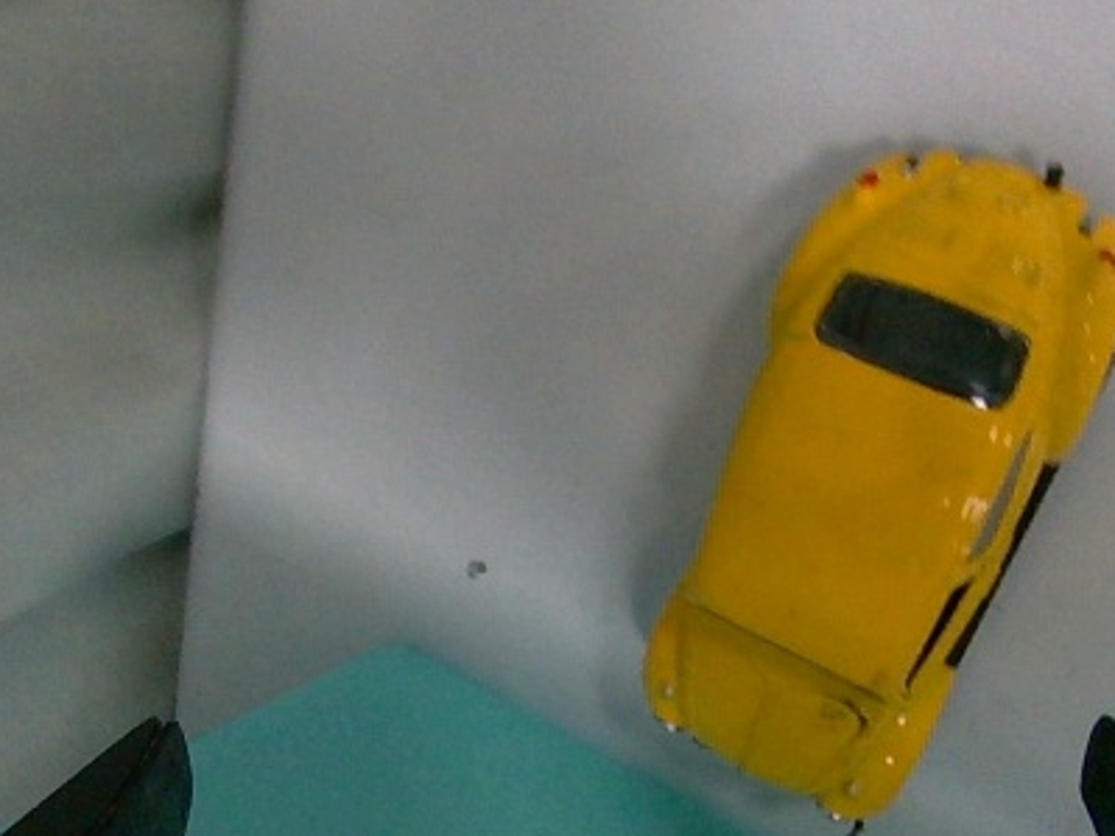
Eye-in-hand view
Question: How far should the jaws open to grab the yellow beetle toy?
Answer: Probably around 0.040 meters.

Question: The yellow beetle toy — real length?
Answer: 0.095 meters end to end.

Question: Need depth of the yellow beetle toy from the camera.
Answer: It's 0.144 meters away.

